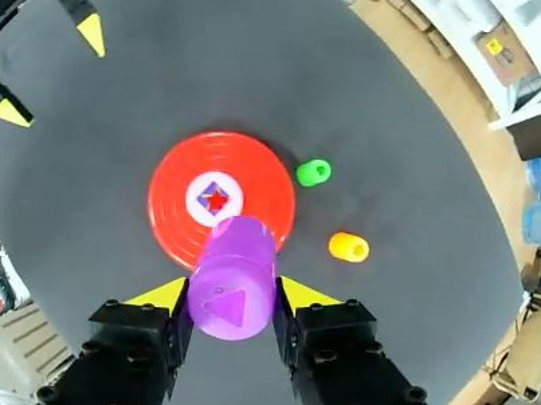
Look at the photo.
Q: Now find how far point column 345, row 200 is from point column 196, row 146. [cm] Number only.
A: 20
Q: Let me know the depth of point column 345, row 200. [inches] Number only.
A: 14
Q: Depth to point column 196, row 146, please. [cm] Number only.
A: 31
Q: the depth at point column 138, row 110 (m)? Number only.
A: 0.32
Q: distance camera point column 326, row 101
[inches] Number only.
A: 14
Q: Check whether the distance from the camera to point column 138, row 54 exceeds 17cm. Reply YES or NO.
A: YES
